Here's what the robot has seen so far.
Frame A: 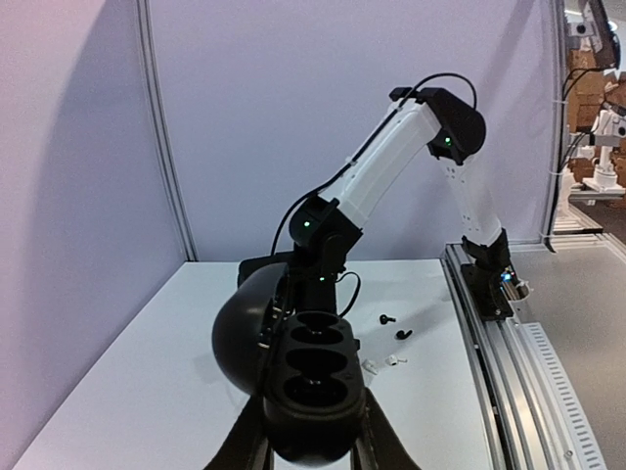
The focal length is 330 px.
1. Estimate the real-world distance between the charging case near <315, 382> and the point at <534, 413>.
My estimate is 47.3 cm.
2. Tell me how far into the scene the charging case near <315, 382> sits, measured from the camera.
Somewhere near 8.0 cm.
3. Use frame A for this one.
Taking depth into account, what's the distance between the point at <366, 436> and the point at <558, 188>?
About 89.6 cm apart.
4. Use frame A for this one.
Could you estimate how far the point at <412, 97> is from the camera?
40.9 cm or so.
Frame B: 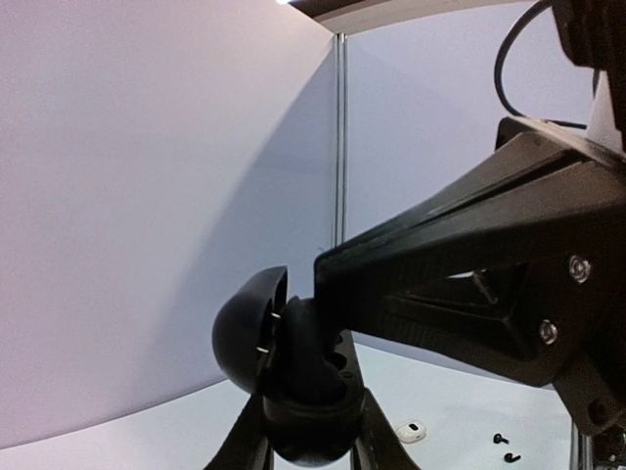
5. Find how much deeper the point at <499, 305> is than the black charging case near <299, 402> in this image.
2.6 cm.
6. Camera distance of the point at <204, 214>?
Looks like 63.7 cm.
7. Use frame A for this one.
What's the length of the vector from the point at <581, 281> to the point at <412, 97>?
Straight line: 60.2 cm.
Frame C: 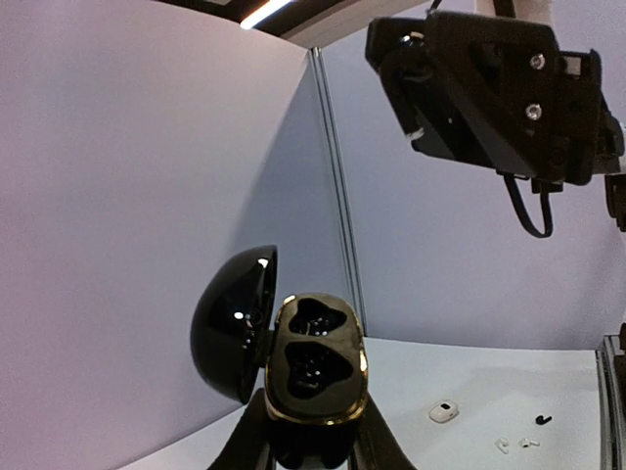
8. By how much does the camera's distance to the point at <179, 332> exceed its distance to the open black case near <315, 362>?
The gap is 52.0 cm.
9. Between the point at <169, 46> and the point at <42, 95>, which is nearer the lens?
Going with the point at <42, 95>.
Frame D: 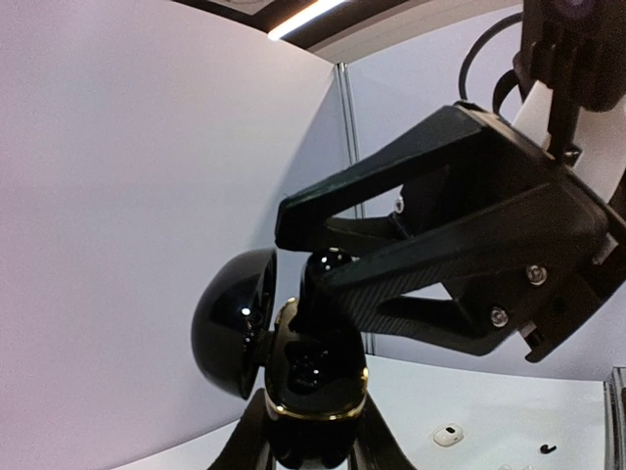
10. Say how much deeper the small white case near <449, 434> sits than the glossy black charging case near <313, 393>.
My estimate is 41.5 cm.
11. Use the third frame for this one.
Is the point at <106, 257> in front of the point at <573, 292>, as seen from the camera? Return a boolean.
True
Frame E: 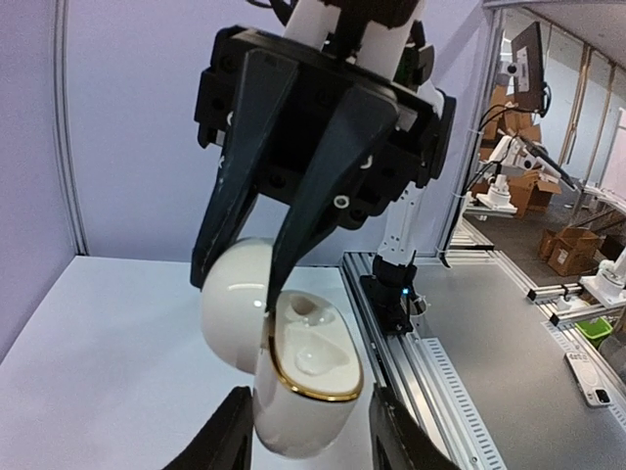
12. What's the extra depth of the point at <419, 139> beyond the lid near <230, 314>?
Roughly 6.9 cm farther from the camera.
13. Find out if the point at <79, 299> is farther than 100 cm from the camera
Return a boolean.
False
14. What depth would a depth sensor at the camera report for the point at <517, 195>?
348.3 cm.
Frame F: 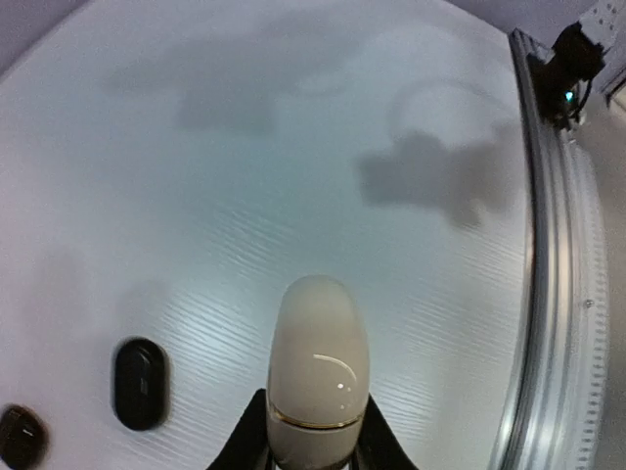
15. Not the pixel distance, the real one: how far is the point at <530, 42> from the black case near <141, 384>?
About 87.7 cm.
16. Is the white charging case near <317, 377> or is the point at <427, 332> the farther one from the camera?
The point at <427, 332> is further away.
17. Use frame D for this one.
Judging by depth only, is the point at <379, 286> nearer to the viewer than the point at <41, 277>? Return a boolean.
True
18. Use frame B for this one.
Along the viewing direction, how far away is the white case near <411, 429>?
Roughly 48.8 cm from the viewpoint.
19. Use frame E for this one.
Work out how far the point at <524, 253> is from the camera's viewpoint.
It's 276.8 cm away.
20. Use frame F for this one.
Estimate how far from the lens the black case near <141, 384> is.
Close to 18.9 cm.
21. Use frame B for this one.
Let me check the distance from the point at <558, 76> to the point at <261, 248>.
That's roughly 81.8 cm.
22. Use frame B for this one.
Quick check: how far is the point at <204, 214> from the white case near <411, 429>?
That's roughly 55.6 cm.
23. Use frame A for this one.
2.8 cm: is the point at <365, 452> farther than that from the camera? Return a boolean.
True
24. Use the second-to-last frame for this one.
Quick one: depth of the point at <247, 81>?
About 9.9 cm from the camera.
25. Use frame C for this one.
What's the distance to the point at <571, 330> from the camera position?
It's roughly 62.4 cm from the lens.
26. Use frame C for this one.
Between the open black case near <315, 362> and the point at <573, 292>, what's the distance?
The distance is about 84.4 cm.
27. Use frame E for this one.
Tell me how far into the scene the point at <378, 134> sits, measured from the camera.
It's about 10.4 cm away.
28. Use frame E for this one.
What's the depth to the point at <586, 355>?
Approximately 57.6 cm.
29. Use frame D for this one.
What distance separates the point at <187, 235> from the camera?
It's about 61.4 cm away.
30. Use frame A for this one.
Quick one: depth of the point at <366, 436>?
6.7 cm, roughly.
